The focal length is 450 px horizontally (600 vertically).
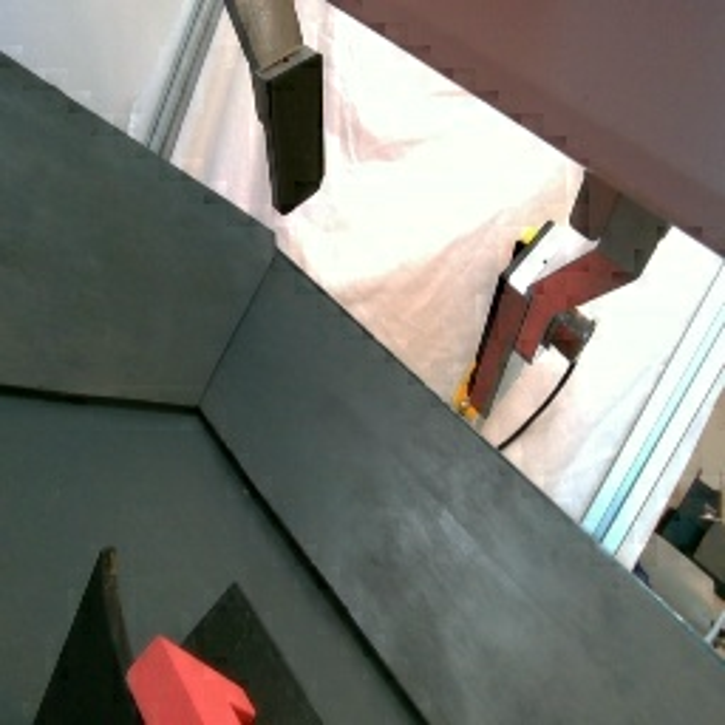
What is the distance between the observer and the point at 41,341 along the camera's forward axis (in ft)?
1.158

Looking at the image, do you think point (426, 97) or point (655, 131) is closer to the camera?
point (655, 131)

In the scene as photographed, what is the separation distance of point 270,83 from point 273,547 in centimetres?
33.0

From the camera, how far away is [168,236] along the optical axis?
474 mm

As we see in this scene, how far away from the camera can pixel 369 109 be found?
2.244 feet

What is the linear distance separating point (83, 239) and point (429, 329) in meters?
0.395

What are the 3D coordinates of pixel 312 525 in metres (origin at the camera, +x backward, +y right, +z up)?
(-0.412, -0.038, -0.111)

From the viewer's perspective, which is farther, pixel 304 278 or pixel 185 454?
pixel 304 278

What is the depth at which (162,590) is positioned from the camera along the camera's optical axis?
0.290 m

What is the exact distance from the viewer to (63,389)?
1.197 feet

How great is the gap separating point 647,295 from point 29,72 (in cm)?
63.5

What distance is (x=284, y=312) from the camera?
1.851 ft

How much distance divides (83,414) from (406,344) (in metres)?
0.376

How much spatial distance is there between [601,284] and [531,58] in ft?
0.133

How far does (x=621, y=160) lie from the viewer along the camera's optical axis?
0.070m

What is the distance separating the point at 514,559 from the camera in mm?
398

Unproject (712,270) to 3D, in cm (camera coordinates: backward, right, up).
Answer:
(-47.4, 38.7, 7.7)

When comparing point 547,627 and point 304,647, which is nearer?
point 304,647

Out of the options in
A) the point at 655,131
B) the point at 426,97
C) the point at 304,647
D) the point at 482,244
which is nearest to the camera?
the point at 655,131

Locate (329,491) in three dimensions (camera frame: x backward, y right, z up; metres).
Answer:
(-0.431, -0.023, -0.091)

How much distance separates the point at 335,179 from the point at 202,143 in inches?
13.38

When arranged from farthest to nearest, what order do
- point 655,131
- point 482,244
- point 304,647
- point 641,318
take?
point 482,244 > point 641,318 > point 304,647 > point 655,131

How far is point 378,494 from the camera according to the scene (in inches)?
16.92
